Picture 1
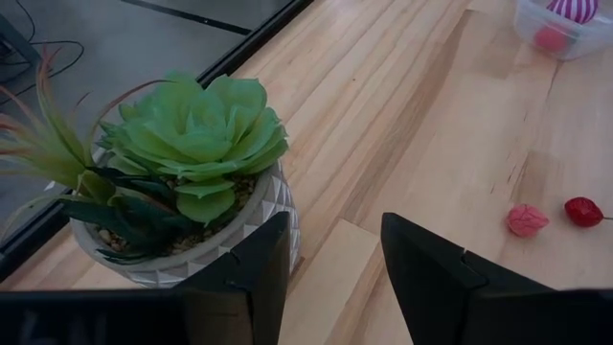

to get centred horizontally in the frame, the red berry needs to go left.
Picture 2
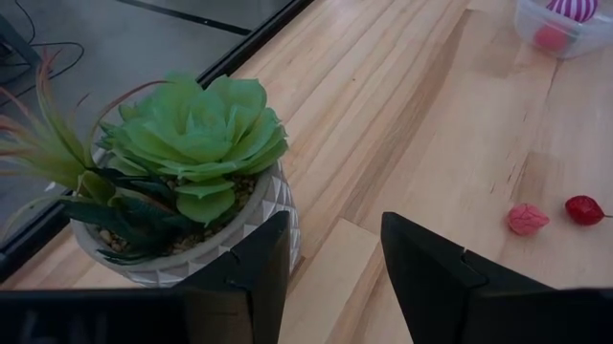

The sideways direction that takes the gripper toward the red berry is right.
